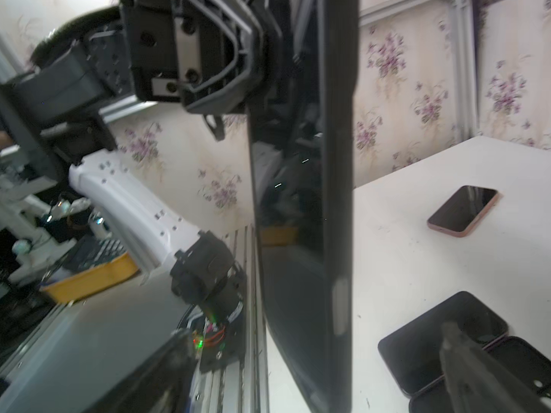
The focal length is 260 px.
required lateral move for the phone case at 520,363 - Right.
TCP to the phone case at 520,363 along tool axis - 108 mm.
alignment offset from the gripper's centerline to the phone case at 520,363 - Right: 217 mm, down: 181 mm.
